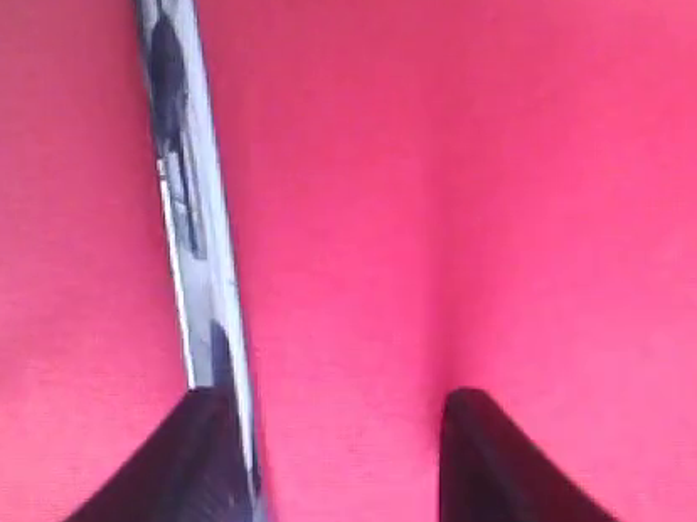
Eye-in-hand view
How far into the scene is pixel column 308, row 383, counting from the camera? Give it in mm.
130 millimetres

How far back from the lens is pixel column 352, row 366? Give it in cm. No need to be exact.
13 centimetres

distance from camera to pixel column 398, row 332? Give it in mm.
130 millimetres

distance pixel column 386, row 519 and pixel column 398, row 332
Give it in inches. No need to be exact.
1 inch

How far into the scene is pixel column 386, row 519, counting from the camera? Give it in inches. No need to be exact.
5 inches

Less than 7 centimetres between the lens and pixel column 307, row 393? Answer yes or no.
No

